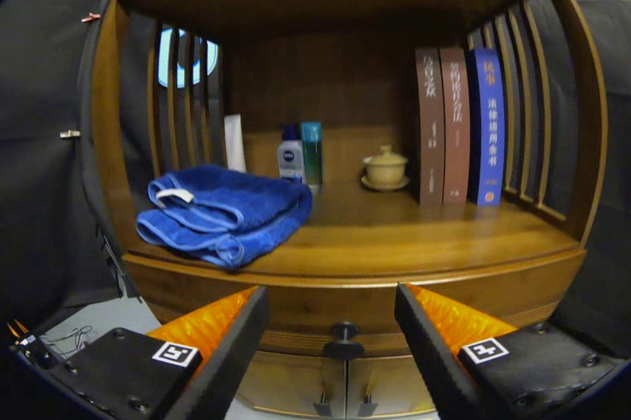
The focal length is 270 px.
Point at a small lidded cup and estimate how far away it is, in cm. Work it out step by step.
Pixel: (386, 167)
Endpoints: (363, 168), (405, 168)
Apparent size = 405 - 363 = 42 px
Real size ≈ 7.2 cm
Depth = focal length · real size / apparent size = 270 · 7.2 / 42 = 46.3 cm
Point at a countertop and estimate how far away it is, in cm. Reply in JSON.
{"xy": [392, 234], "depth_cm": 29.3}
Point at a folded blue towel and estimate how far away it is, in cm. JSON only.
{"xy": [223, 213], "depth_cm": 26.2}
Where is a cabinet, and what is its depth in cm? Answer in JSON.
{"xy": [342, 283], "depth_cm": 21.1}
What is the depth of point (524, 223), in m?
0.272
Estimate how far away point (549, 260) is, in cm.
19.0
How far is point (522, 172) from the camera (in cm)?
32.8
